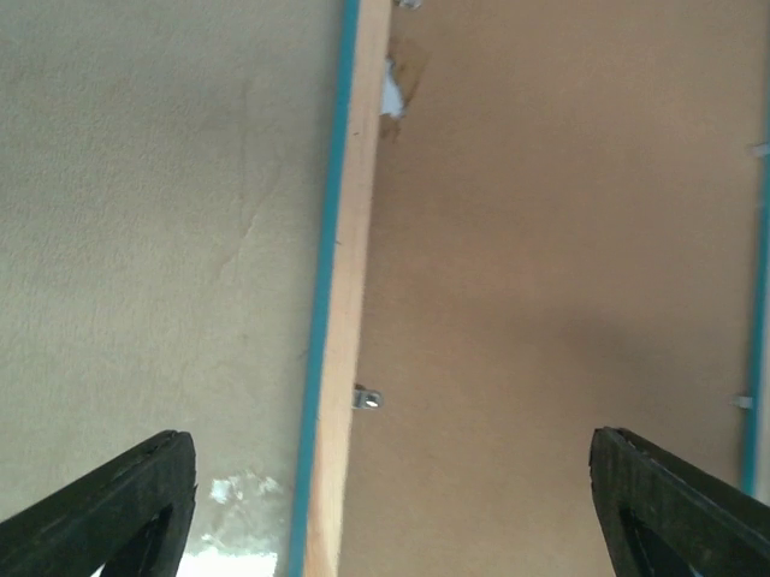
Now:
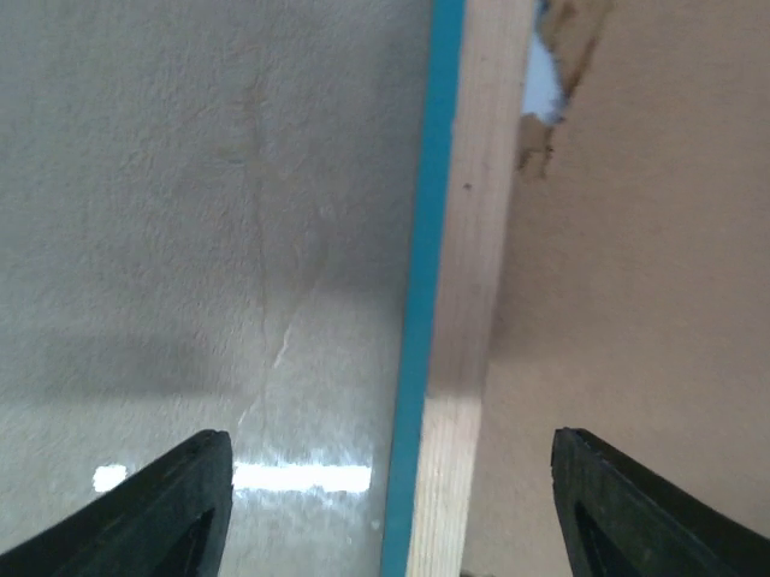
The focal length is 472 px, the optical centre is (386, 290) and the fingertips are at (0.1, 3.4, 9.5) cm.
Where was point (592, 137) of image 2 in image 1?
[420, 128]
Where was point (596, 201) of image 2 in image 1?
[424, 160]
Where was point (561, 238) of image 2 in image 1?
[406, 176]
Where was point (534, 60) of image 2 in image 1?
[387, 88]
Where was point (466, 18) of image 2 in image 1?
[354, 58]
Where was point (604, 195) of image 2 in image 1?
[428, 157]
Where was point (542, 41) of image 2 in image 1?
[391, 80]
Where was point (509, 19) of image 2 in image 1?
[373, 63]
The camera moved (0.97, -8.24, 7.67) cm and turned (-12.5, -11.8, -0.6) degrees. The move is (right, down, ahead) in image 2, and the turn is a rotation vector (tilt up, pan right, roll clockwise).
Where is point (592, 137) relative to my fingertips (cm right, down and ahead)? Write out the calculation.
Same point in image 1: (420, 128)
Lens distortion: small
Corrected for the turn = (420, 128) rotated by (12.5, 11.8, 0.6) degrees = (533, -8)
Shift in y = -8 - 137 = -145 px
Pixels from centre = -8 - 290 = -298 px
Depth = (focal length · move down - pixels from centre · move ahead) / shift = (472 · (-8.24) - (-298) · 7.67) / (-145) = (-3889.28 - (-2285.66)) / (-145) = -1603.62 / (-145) = 11.1 cm
Right of the camera = (x - centre x) · depth / focal length = (592 - 386) · 11.1 / 472 = 4.8 cm
Down from the camera = (y - centre y) · depth / focal length = (137 - 290) · 11.1 / 472 = -3.6 cm
Offset = (right, down, depth) - fingertips = (4.8, -3.6, 11.1) - (0.1, 3.4, 9.5) = (4.7, -7.0, 1.6) cm
Would closing now pinch that exact spot? no
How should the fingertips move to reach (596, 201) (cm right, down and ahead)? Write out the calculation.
Same point in image 1: (424, 160)
Lens distortion: small
Corrected for the turn = (424, 160) rotated by (12.5, 11.8, 0.6) degrees = (536, 32)
Shift in y = 32 - 201 = -169 px
Pixels from centre = 32 - 290 = -258 px
Depth = (focal length · move down - pixels from centre · move ahead) / shift = (472 · (-8.24) - (-258) · 7.67) / (-169) = (-3889.28 - (-1978.86)) / (-169) = -1910.42 / (-169) = 11.3 cm
Right of the camera = (x - centre x) · depth / focal length = (596 - 386) · 11.3 / 472 = 5.0 cm
Down from the camera = (y - centre y) · depth / focal length = (201 - 290) · 11.3 / 472 = -2.1 cm
Offset = (right, down, depth) - fingertips = (5.0, -2.1, 11.3) - (0.1, 3.4, 9.5) = (4.9, -5.5, 1.8) cm
Would closing now pinch that exact spot? no
